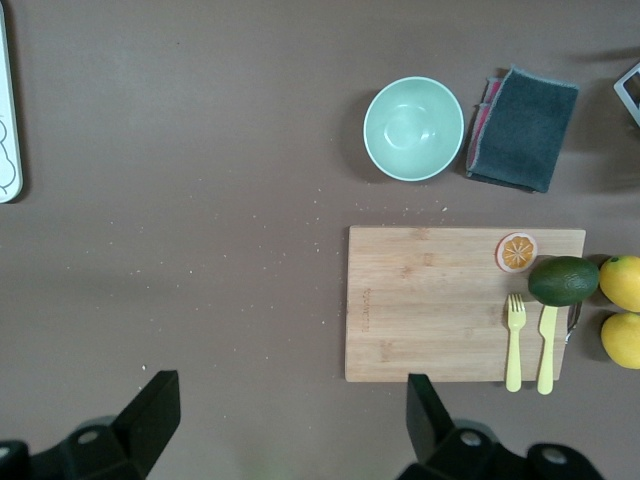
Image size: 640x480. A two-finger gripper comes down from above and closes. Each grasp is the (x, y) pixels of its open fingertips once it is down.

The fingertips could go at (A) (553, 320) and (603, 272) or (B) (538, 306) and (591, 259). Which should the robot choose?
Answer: B

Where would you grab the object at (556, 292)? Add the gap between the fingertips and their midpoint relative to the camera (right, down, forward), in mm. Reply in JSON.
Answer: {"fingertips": [[552, 310], [569, 250]], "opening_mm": 85, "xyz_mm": [319, 52, 513]}

